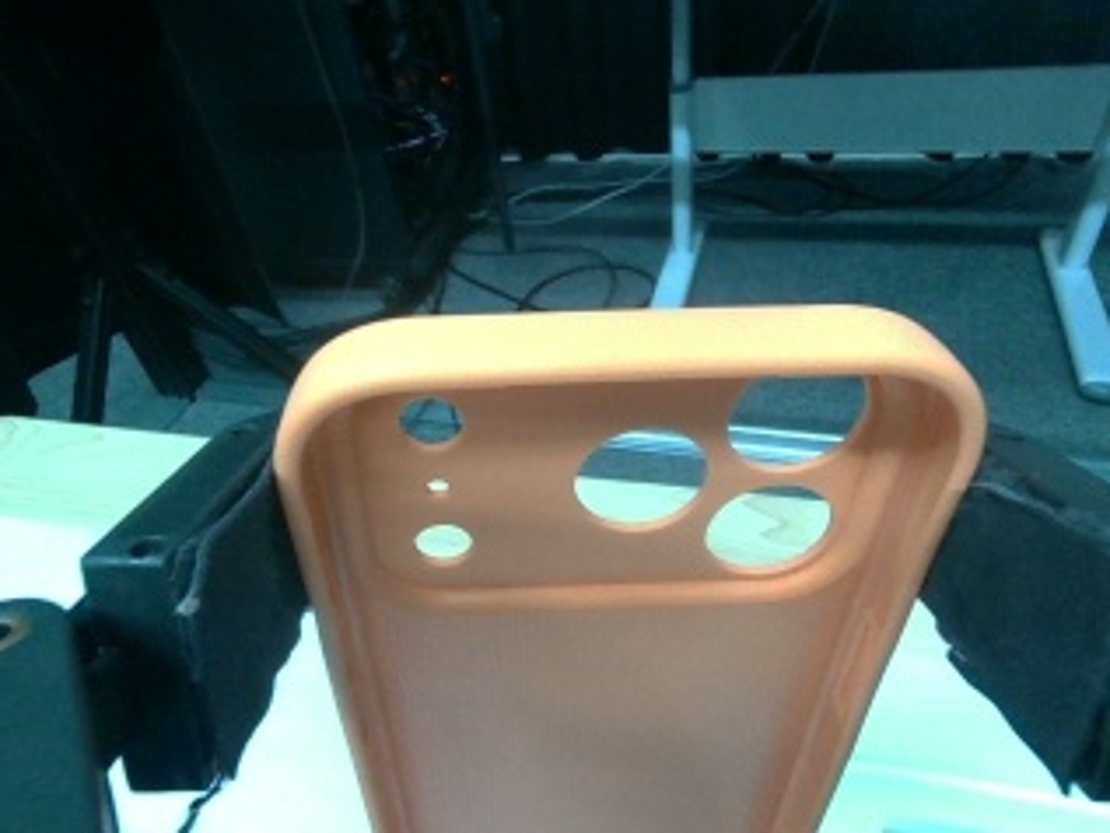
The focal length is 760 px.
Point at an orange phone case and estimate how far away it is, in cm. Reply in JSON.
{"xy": [593, 680], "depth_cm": 10.0}
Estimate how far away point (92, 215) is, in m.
1.301
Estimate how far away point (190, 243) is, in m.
1.393
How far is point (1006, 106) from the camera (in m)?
1.325
